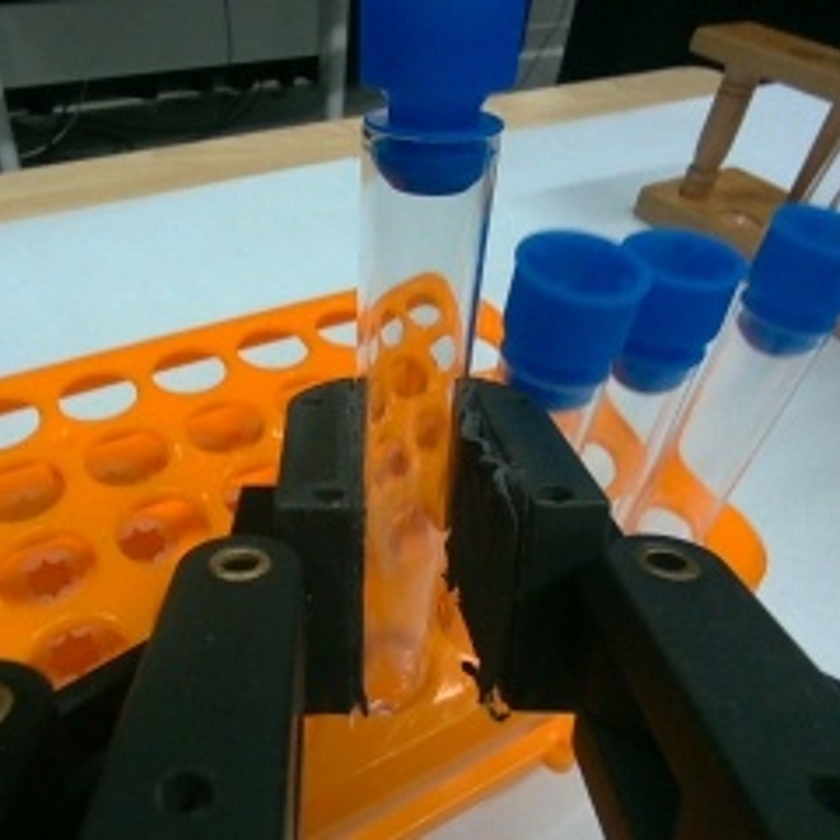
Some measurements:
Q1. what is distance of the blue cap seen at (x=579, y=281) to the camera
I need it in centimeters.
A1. About 9.2 centimeters.

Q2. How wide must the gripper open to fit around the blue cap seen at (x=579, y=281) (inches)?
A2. It measures about 0.6 inches.

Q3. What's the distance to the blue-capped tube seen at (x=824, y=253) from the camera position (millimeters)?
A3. Looks like 106 millimeters.

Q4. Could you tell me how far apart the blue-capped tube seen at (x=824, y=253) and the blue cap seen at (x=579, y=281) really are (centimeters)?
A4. About 4.2 centimeters, straight-line.

